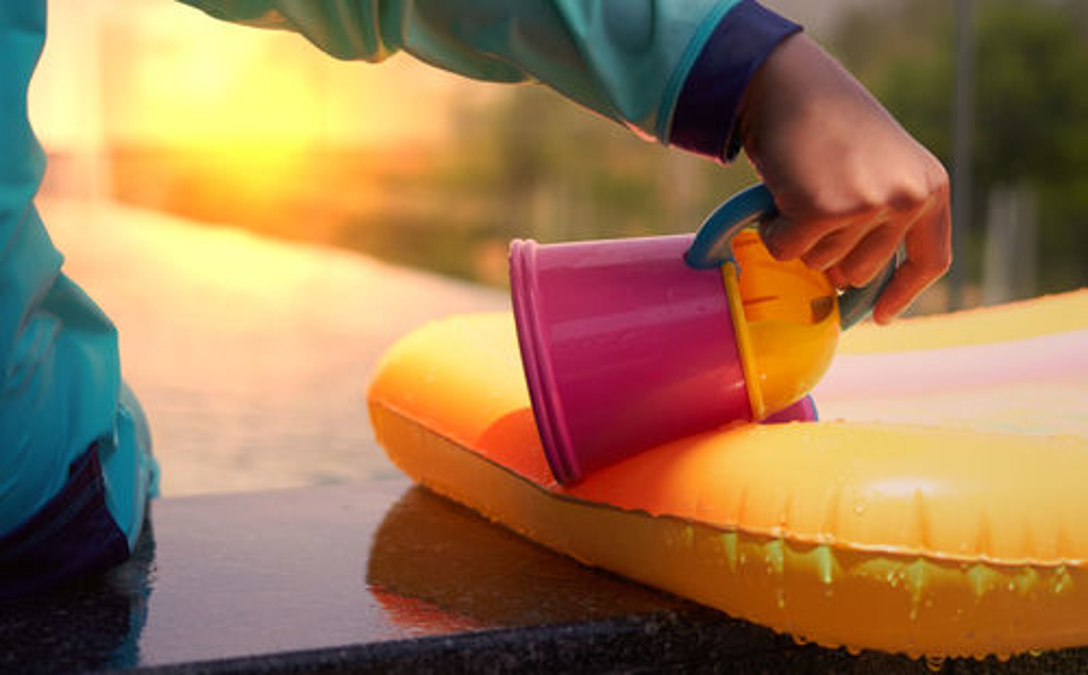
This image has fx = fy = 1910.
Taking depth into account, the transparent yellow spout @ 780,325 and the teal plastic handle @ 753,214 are 73 mm apart.
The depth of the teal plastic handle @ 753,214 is 697 mm.
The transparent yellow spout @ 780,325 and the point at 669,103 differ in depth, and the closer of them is the point at 669,103.
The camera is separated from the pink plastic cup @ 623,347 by 759 mm.
